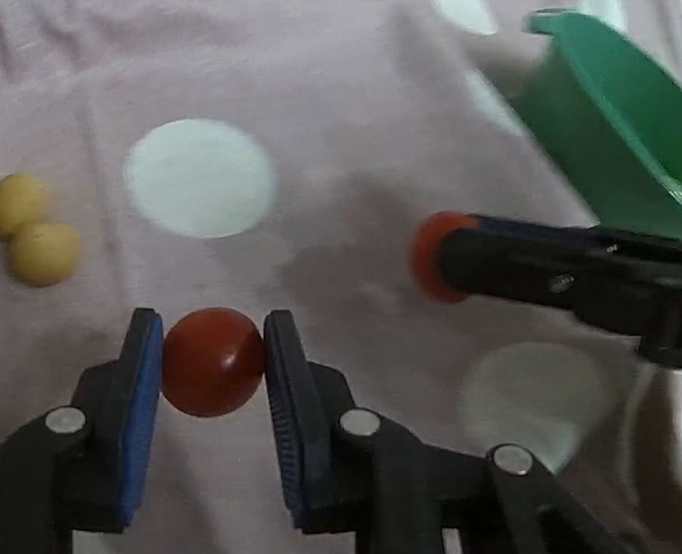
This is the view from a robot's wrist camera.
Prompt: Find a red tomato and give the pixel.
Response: (215, 363)

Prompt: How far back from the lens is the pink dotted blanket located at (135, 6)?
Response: 22.3 centimeters

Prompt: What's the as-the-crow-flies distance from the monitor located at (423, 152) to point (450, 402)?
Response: I can't spot any monitor.

